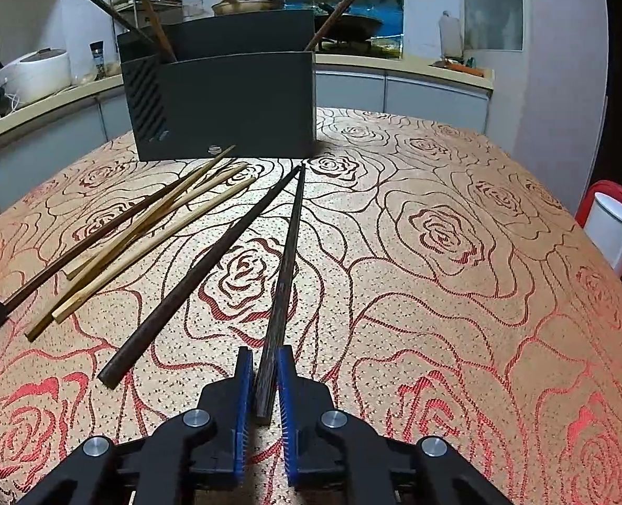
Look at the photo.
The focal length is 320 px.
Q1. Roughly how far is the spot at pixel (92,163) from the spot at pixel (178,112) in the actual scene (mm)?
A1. approximately 167 mm

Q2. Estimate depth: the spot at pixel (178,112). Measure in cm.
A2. approximately 30.2 cm

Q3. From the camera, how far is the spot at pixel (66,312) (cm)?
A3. approximately 13.8 cm

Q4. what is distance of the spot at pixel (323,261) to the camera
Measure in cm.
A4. approximately 18.6 cm

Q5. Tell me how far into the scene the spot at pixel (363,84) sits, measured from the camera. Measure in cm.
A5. approximately 100.6 cm

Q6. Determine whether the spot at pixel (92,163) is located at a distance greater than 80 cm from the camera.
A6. no

